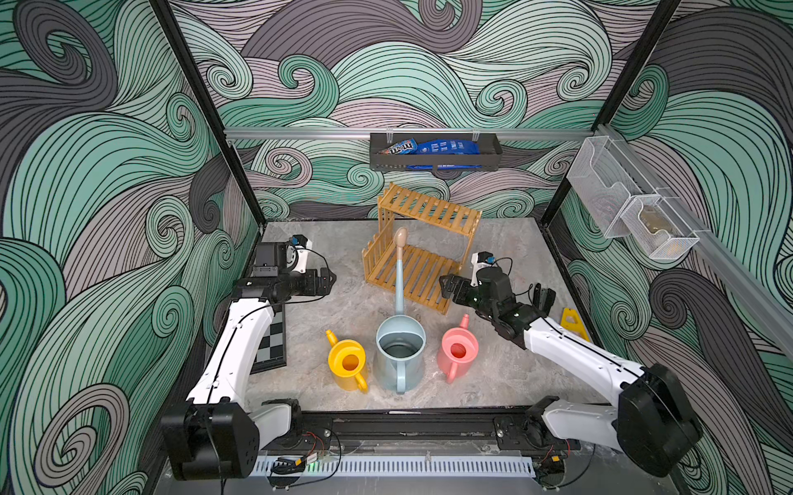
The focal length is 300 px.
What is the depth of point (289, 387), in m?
0.822
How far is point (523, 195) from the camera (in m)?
1.197
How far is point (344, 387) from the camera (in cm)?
82.0
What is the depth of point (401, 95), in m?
0.895
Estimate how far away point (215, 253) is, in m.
0.968
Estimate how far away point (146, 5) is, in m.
0.700
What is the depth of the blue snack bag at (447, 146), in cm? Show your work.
Opposite edges: (416, 146), (478, 146)
Actual span ≈ 19.7 cm
Span in pixels = 478 - 416 = 62 px
Depth = focal length × actual span / span in pixels = 300 × 19.7 / 62 = 95.3 cm
